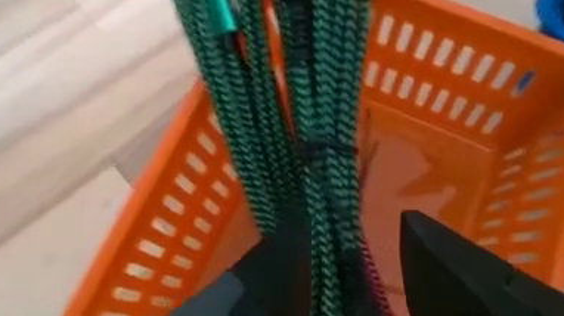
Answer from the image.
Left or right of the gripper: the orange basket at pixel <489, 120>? right
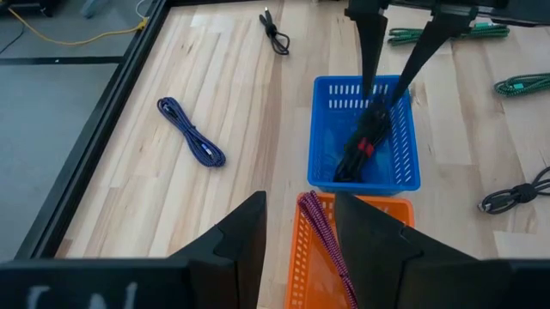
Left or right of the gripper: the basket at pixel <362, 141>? right
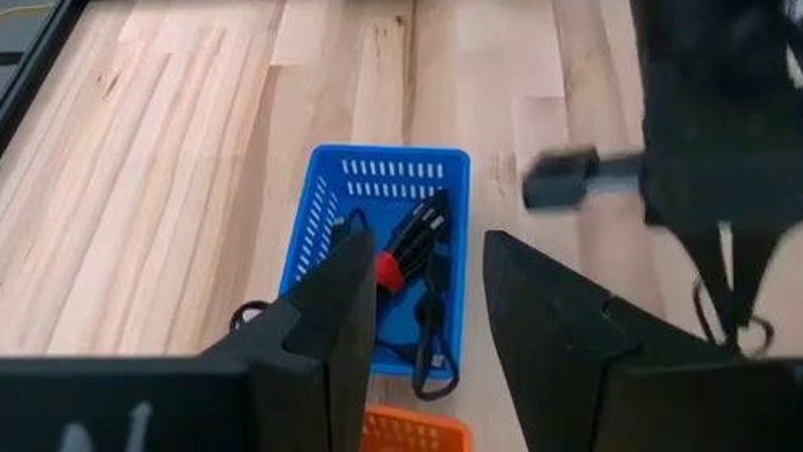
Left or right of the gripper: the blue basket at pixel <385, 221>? left
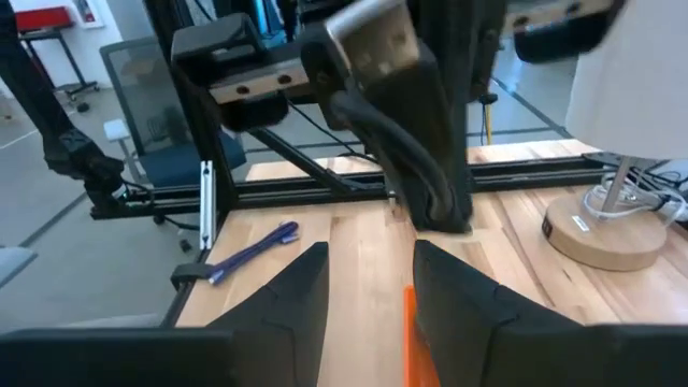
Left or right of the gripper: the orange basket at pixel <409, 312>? right
